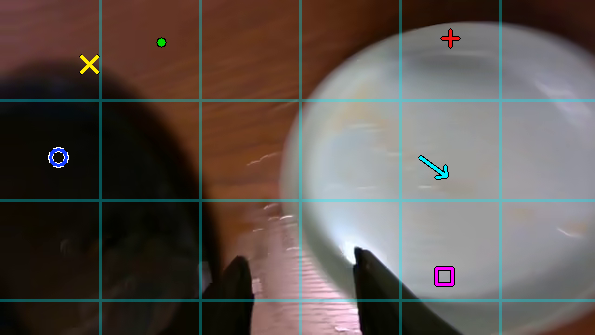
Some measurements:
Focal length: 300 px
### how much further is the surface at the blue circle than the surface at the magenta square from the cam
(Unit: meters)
0.093 metres

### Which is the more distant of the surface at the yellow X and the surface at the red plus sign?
The surface at the yellow X

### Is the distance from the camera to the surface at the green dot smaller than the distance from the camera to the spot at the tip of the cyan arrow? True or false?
False

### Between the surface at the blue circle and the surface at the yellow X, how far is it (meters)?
0.101 metres

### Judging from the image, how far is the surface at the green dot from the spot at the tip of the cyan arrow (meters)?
0.238 metres

